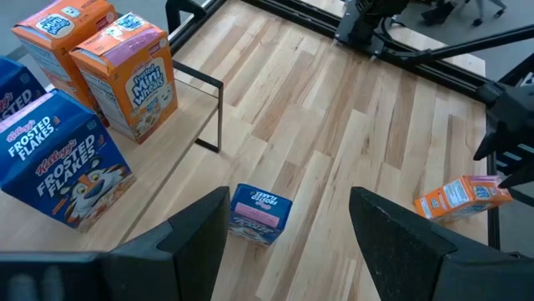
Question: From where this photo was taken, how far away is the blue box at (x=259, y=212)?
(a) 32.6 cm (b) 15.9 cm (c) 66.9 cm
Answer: (a) 32.6 cm

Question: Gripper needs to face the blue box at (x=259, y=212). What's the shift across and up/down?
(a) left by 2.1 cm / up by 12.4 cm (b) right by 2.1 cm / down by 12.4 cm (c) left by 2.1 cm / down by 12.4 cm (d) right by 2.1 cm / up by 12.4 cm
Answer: (c) left by 2.1 cm / down by 12.4 cm

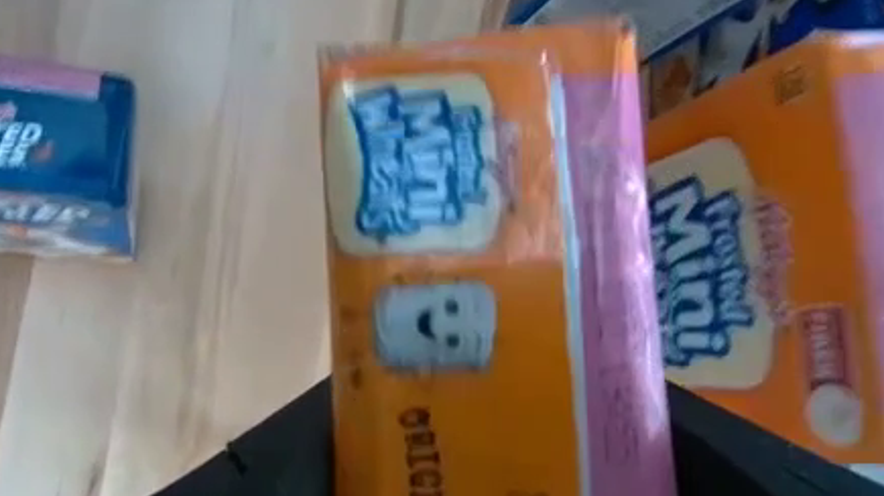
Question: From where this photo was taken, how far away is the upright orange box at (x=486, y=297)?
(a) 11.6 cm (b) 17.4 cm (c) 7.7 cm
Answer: (c) 7.7 cm

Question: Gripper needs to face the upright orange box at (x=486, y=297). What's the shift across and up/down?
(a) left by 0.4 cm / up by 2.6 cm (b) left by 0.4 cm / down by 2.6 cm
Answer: (a) left by 0.4 cm / up by 2.6 cm

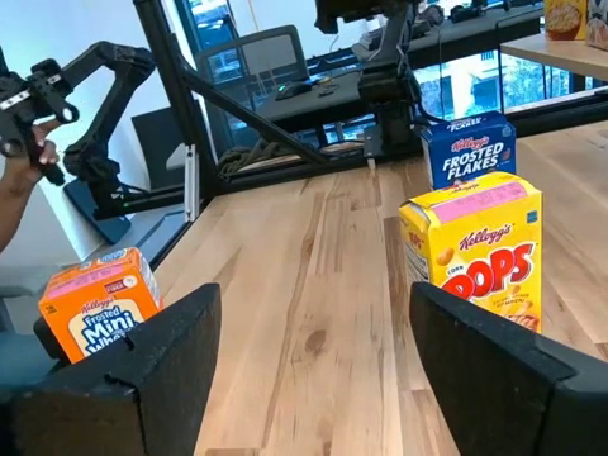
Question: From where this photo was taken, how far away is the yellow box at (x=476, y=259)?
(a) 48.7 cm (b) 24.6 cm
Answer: (b) 24.6 cm

